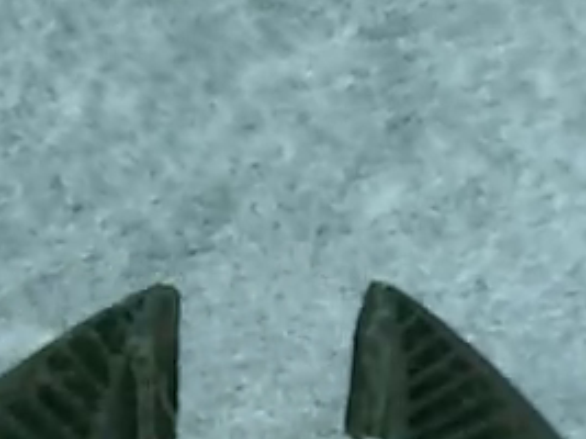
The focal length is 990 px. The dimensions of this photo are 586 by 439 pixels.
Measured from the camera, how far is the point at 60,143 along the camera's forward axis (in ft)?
0.486

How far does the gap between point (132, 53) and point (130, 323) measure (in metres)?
0.043

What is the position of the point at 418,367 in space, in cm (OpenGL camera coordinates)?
(1.4, -1.7, -11.5)

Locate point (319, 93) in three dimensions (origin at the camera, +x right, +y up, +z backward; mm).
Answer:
(4, 19, -144)

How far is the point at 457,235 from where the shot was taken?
5.99 inches

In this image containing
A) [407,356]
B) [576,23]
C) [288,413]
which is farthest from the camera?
[288,413]

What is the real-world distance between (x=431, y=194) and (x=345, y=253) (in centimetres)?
1.6

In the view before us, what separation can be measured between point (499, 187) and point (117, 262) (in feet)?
0.195

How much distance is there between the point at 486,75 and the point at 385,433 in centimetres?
5.8

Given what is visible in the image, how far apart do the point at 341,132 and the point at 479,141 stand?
0.067 ft

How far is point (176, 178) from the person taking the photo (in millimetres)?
150

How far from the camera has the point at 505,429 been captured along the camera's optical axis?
104 millimetres

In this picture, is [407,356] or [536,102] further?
[536,102]

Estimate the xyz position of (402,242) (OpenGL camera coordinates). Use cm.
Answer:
(1.7, -0.3, -15.3)

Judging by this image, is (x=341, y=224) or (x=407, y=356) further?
(x=341, y=224)

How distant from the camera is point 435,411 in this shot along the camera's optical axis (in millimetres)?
107

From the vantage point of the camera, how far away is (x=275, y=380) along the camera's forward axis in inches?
6.35

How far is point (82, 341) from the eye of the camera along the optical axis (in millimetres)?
115

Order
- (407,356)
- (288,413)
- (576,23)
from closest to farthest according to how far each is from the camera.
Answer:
(407,356) → (576,23) → (288,413)

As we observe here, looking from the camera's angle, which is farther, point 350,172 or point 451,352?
point 350,172

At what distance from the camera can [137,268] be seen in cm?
15.5

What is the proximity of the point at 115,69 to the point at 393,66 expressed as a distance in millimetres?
41

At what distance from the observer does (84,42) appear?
14.2cm
